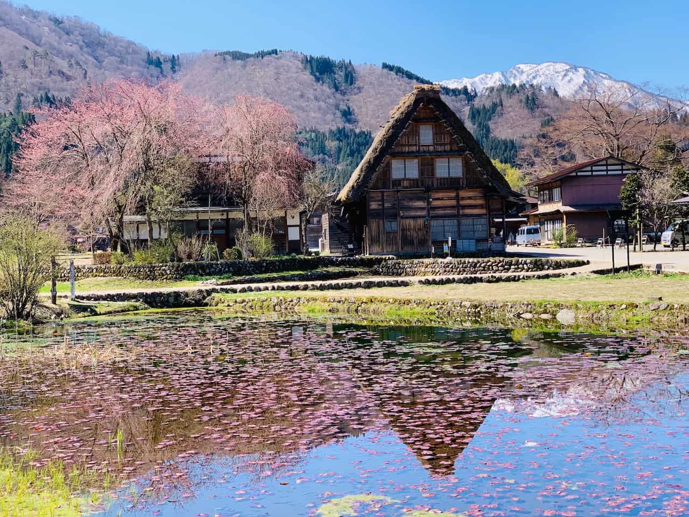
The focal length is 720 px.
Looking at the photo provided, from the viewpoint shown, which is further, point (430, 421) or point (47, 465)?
point (430, 421)

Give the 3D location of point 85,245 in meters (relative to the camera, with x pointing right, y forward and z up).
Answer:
(-22.66, 63.44, 1.11)

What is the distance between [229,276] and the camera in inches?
1234

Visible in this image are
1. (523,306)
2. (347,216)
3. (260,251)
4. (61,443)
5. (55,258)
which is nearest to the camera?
(61,443)

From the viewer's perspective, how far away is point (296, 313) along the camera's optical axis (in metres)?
22.8

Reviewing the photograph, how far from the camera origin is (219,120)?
40500 mm

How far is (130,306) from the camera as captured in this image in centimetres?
2527

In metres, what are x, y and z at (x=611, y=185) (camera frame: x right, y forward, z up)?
(19.88, 53.88, 5.43)

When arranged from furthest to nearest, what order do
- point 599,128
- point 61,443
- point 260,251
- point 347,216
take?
point 599,128
point 347,216
point 260,251
point 61,443

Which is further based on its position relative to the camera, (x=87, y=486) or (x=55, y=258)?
(x=55, y=258)

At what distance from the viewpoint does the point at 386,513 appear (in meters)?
5.71

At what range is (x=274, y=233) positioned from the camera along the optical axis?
4144 centimetres

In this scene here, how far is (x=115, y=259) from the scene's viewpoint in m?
33.0

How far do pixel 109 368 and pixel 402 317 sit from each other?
956 cm

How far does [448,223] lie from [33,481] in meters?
34.3

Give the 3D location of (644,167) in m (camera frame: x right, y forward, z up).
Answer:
(22.52, 54.44, 6.86)

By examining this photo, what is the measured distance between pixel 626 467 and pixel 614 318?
10750 millimetres

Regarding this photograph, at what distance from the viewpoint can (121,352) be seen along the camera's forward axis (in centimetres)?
1482

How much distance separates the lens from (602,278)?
23891mm

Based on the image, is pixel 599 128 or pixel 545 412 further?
pixel 599 128

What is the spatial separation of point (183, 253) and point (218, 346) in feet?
61.9

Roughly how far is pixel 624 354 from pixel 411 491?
7524 millimetres

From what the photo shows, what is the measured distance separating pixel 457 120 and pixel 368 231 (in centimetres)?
785
